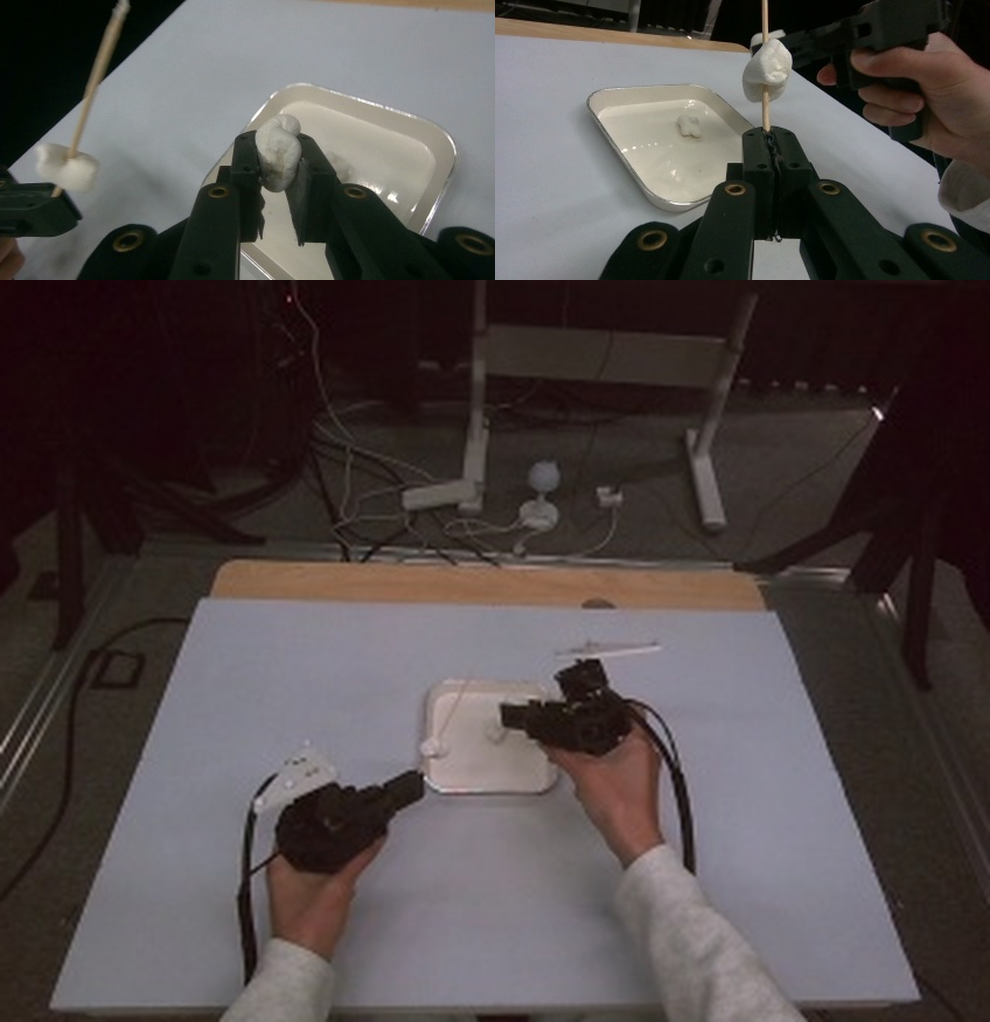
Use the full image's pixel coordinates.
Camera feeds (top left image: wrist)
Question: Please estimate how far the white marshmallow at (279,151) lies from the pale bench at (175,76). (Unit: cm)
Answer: 30.0cm

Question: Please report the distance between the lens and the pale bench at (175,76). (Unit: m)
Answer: 0.353m

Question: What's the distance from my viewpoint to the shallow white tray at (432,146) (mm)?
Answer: 178mm

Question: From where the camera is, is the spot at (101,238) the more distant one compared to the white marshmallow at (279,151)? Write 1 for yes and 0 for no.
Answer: 1

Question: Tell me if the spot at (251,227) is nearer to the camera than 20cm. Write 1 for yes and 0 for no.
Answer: 1

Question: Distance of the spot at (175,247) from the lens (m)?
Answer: 0.062m

